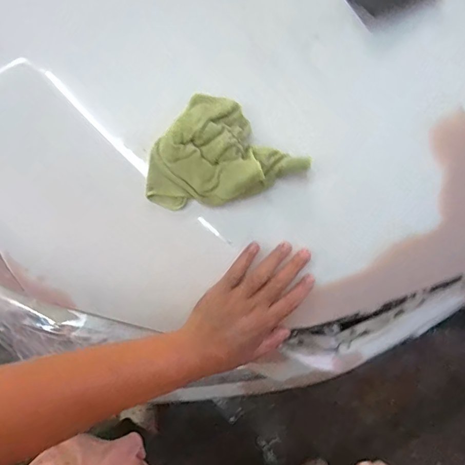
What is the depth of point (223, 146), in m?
0.41
